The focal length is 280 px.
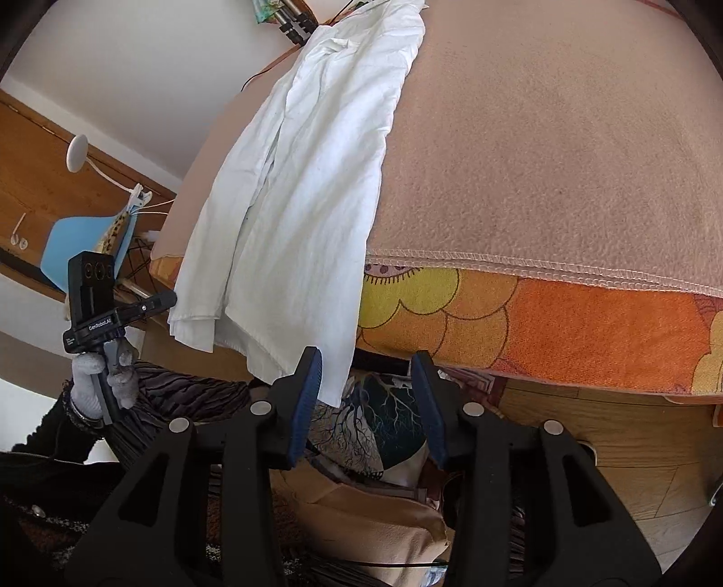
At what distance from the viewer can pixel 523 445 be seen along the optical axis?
0.204 ft

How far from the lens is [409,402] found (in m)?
0.45

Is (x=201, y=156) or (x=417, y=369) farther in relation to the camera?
(x=201, y=156)

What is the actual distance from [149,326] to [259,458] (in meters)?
2.10

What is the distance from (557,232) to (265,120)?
31.9 cm

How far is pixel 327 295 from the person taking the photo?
0.15 m

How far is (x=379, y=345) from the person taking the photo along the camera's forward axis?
0.452 feet

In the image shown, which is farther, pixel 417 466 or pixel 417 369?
pixel 417 466

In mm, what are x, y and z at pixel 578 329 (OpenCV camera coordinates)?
(86, 16, 87)

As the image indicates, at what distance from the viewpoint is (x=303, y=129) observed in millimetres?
231

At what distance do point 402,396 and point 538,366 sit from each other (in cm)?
39.6

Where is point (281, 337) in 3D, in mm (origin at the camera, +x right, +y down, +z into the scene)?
(-49, 30, 161)

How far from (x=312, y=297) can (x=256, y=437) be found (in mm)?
93

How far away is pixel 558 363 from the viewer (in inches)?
3.46

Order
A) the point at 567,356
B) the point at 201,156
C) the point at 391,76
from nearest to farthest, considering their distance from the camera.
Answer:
1. the point at 567,356
2. the point at 391,76
3. the point at 201,156

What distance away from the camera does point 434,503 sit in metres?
0.36

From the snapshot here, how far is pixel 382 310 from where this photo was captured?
14.1 cm
